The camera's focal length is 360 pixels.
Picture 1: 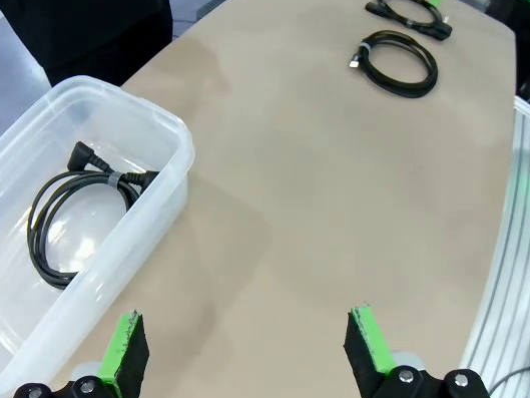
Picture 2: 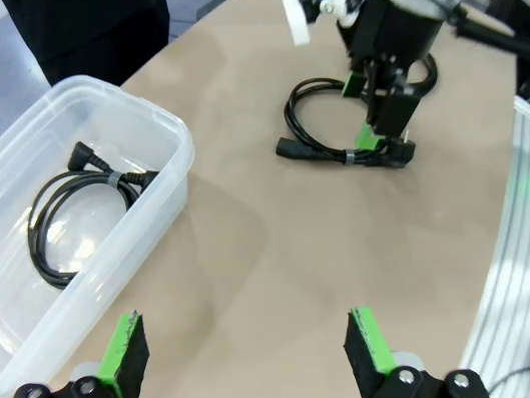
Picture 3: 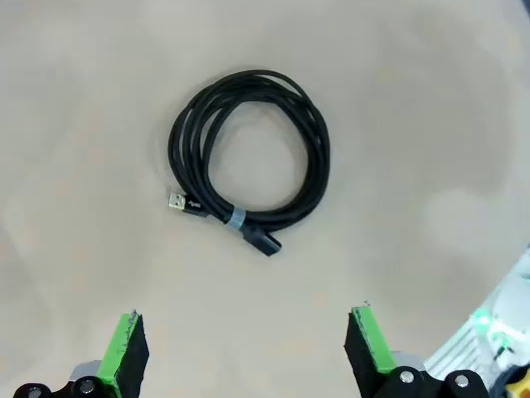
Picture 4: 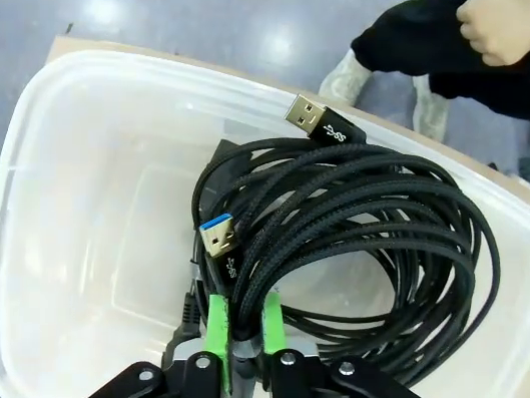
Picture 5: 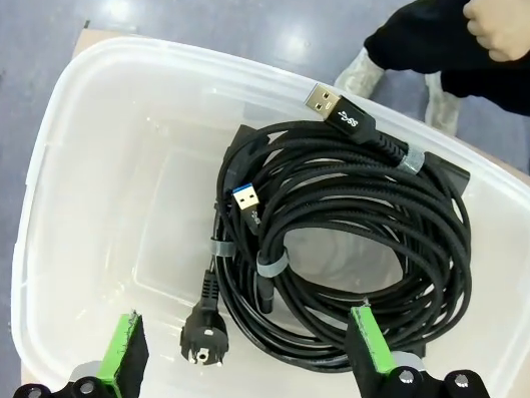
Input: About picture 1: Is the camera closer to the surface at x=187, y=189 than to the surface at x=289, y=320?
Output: No
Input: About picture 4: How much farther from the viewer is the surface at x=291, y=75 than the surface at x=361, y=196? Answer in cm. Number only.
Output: 97.4
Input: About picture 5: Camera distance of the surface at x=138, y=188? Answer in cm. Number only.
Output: 27.2
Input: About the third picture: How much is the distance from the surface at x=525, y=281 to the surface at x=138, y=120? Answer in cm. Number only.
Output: 75.6
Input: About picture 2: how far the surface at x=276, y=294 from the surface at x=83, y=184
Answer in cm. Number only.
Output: 26.4
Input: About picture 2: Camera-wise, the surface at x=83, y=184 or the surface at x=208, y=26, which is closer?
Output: surface at x=83, y=184
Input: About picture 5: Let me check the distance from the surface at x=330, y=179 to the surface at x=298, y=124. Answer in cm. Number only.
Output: 3.2
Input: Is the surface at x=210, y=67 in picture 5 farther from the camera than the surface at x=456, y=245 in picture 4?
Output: Yes
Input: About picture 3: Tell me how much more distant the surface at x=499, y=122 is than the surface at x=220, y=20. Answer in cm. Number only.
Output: 12.1
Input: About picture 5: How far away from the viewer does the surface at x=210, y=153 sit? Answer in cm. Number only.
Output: 27.1
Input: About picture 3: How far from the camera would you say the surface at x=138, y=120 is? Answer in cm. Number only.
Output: 28.0
